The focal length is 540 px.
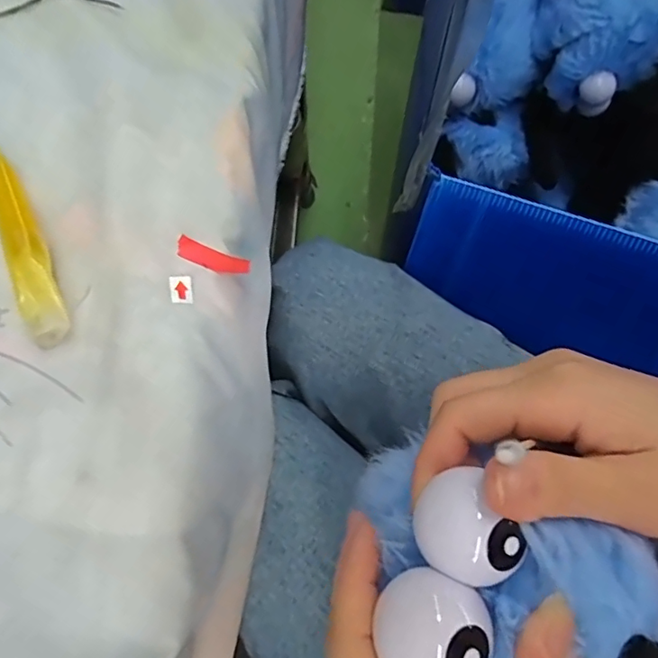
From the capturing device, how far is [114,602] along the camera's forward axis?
0.181 m

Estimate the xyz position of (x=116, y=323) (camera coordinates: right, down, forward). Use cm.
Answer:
(-8.3, -0.2, 21.1)

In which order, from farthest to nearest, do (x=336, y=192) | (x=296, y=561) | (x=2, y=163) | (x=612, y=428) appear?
(x=336, y=192) > (x=296, y=561) > (x=2, y=163) > (x=612, y=428)

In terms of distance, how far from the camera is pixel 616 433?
168mm

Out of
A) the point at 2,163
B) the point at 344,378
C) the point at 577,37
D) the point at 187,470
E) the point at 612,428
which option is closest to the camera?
the point at 612,428

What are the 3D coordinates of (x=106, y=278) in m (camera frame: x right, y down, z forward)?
(-0.089, -0.020, 0.218)

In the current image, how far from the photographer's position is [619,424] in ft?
0.554

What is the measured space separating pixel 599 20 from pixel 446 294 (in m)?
0.366

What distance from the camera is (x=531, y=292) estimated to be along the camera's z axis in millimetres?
355

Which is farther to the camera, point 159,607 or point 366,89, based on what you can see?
point 366,89

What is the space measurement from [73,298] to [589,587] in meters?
0.207

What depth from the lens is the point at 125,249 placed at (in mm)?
221

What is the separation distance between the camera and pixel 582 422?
172 mm

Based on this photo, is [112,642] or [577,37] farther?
[577,37]

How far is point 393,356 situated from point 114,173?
0.583 ft

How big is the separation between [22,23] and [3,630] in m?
0.263

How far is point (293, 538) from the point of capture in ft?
0.980

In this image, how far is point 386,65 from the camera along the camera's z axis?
45.37 inches

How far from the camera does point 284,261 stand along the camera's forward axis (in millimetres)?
349

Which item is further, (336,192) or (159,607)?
(336,192)

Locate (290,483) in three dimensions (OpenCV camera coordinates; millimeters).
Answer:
(-22, 88, 309)

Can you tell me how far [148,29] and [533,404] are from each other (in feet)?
0.802

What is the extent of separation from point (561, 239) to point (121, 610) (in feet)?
0.986
